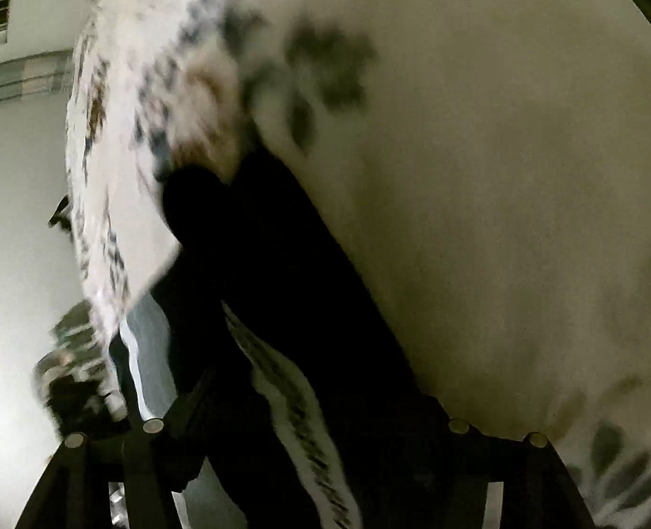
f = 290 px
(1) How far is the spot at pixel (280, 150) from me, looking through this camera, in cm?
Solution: 11.4
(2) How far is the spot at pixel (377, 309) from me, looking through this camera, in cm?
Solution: 10.4
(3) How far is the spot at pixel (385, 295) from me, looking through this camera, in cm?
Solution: 10.1
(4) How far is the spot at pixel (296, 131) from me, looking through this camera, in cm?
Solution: 10.7
